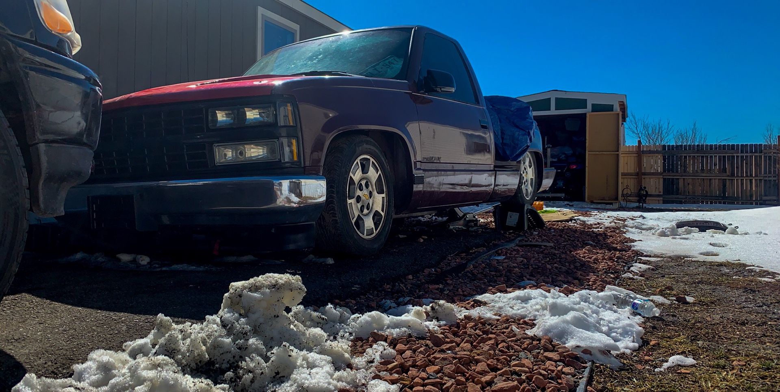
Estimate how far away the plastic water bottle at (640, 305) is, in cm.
305.7
